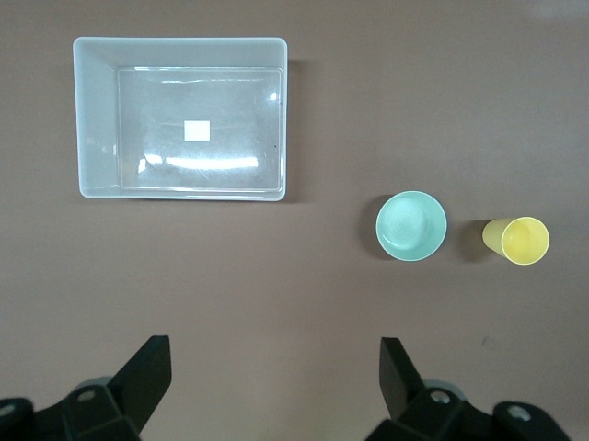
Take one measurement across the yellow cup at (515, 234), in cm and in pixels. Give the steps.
Actual size ≈ 7.4 cm
Edge pixels: (515, 218), (515, 263)
Size in pixels = 263 - 218 = 45 px
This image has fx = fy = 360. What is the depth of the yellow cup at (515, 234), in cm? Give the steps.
Depth = focal length × actual size / size in pixels = 360 × 7.4 / 45 = 59.2 cm
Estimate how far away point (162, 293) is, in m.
0.66
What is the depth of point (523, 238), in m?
0.58
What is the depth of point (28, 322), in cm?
67.1
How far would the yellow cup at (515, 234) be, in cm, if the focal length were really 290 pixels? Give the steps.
Depth = focal length × actual size / size in pixels = 290 × 7.4 / 45 = 47.7 cm
